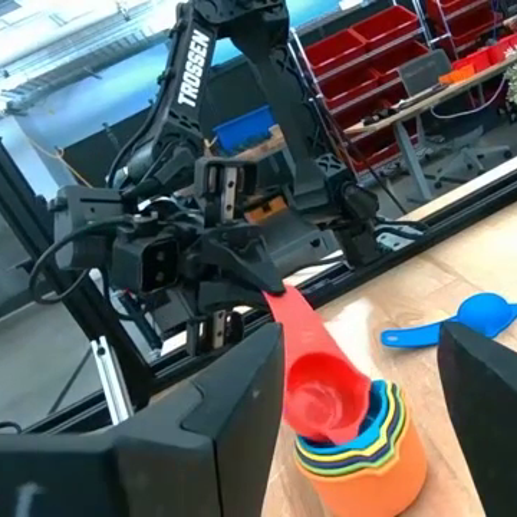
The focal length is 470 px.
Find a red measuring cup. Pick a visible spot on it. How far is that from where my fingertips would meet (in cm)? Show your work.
Where the fingertips would meet: pixel (359, 340), depth ≈ 10.9 cm
Red measuring cup: pixel (328, 388), depth ≈ 29.6 cm
Ahead = object depth - fingertip depth = 29.6 - 10.9 = 18.7 cm
Right of the fingertips ≈ -0.2 cm
Down from the fingertips ≈ 6.3 cm
Distance = √(ahead² + right² + down²) = √(18.7² + (-0.2)² + 6.3²) = 19.7 cm
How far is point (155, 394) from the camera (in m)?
0.624
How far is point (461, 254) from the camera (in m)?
0.593
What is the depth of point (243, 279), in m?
0.387
